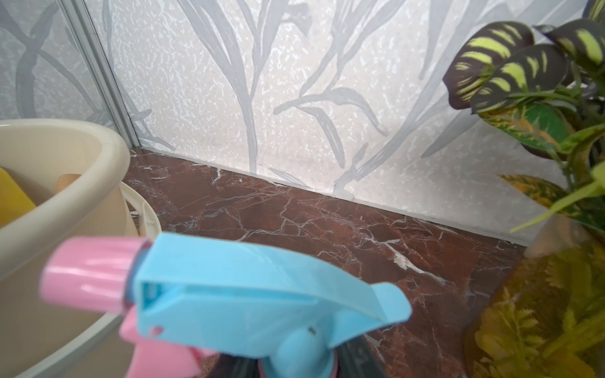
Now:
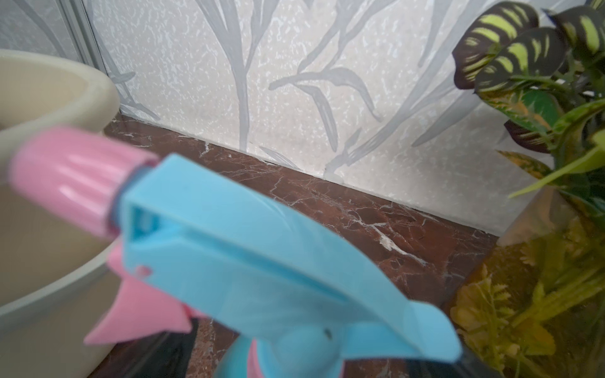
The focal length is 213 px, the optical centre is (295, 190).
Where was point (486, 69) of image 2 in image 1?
[481, 91]
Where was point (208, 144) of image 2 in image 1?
[220, 170]
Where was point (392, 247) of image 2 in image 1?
[408, 265]
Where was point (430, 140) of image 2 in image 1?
[440, 150]
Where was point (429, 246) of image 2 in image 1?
[448, 262]
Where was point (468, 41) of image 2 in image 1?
[458, 66]
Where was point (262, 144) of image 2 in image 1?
[271, 166]
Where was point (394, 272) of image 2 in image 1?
[411, 293]
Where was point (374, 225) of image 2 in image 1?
[387, 242]
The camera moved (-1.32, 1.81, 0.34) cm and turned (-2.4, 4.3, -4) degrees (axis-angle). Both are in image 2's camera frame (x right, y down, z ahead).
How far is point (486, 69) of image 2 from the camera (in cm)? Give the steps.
Same point in image 1: (481, 91)
Lens distortion: small, but non-square pixels can throw off triangulation
Depth ≈ 15.0 cm
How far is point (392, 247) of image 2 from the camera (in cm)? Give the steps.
Same point in image 1: (408, 265)
Lens distortion: small
Without the rotation = (408, 265) rotated by (2.4, -4.3, 4) degrees = (382, 259)
Shift in y = 259 - 247 = 12 px
Pixels from centre = 259 - 190 = 69 px
Depth = (focal length * move down - pixels from centre * move ahead) / shift = (213 * 1.81 - 69 * 0.34) / 12 = (385.53 - 23.46) / 12 = 362.07 / 12 = 30.2 cm
